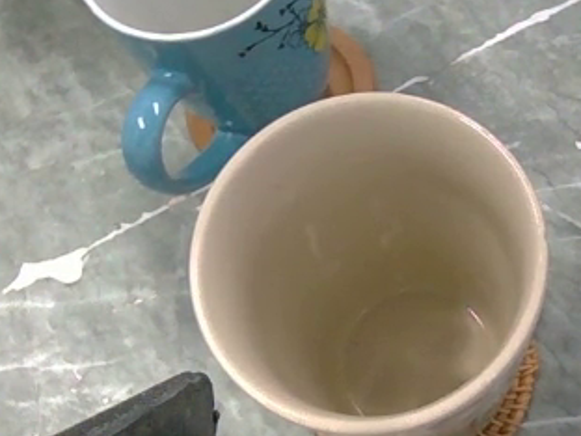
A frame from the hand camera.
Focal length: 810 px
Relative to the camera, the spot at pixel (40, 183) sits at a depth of 41.7 centimetres.
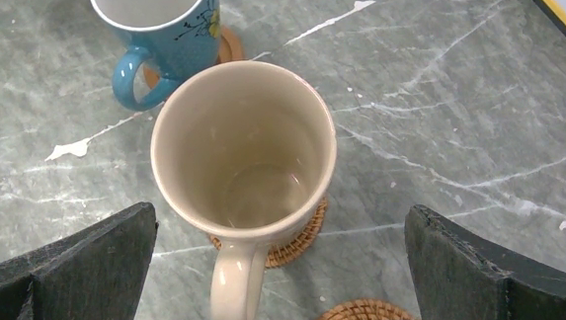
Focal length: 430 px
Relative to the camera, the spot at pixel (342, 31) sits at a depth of 40.1 centimetres.
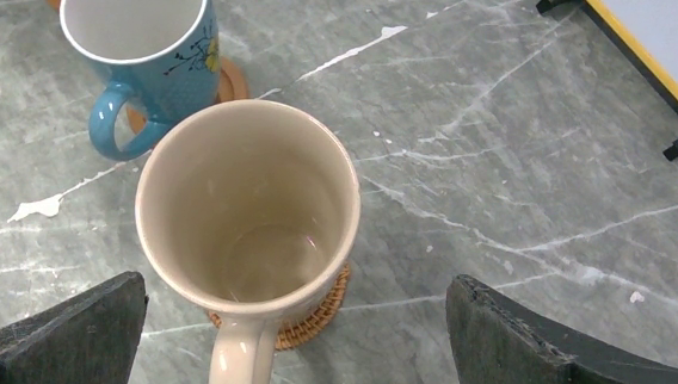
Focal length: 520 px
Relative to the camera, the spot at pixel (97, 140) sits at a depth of 27.8 centimetres.
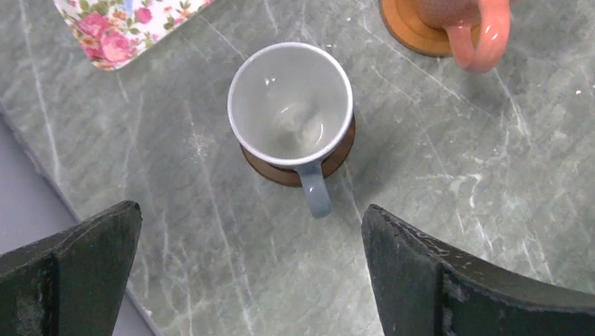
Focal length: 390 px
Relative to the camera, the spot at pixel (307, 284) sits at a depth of 29.6 centimetres.
